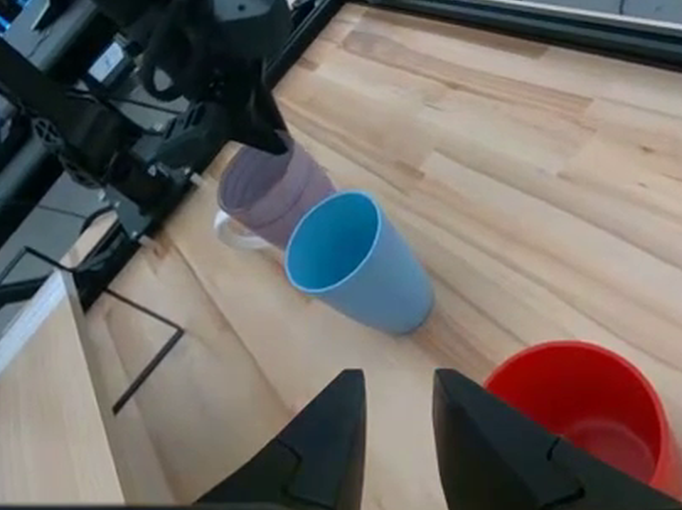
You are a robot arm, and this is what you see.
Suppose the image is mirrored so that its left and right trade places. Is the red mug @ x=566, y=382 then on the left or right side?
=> left
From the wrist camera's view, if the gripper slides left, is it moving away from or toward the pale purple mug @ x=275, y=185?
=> toward
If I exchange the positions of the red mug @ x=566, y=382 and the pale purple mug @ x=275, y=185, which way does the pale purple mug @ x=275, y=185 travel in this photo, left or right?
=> right
